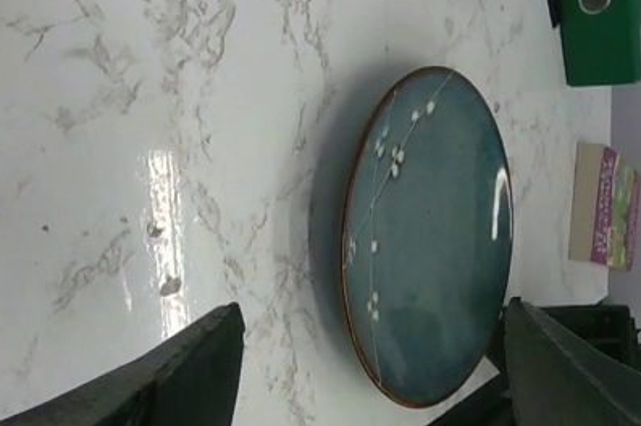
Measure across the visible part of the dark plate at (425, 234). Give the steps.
Real size: about 20.8 cm
Edge pixels: (427, 68), (427, 407)
Apparent size = 407 - 68 = 339 px
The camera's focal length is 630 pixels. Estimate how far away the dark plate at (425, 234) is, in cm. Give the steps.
Depth = focal length * real size / apparent size = 630 * 20.8 / 339 = 38.7 cm
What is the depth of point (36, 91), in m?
0.21
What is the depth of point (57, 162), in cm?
22.2
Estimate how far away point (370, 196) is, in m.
0.36
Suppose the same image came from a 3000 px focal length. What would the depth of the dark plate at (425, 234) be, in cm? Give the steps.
Depth = focal length * real size / apparent size = 3000 * 20.8 / 339 = 184.1 cm
